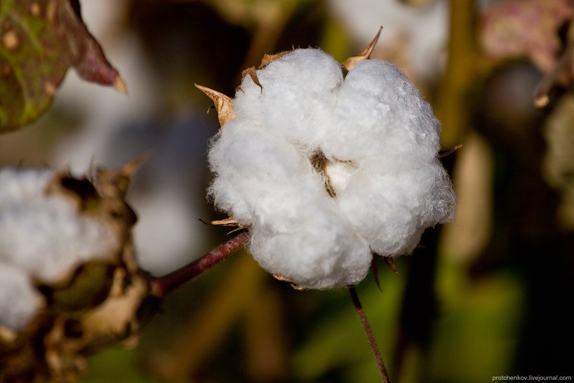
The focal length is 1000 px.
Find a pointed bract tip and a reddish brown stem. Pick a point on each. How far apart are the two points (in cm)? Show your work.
Pointed bract tip: at (363, 53), depth ≈ 30.6 cm
Reddish brown stem: at (197, 267), depth ≈ 30.1 cm
Offset across the image ≈ 8.2 cm
Depth offset = 30.6 - 30.1 = 0.5 cm
Straight-line distance = √(offset across the image² + depth offset²) = √(8.2² + 0.5²) = 8.2 cm
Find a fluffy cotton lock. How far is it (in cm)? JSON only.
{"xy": [329, 167], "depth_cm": 29.9}
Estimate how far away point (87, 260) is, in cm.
29.8
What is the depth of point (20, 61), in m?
0.338
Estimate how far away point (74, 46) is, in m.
0.342
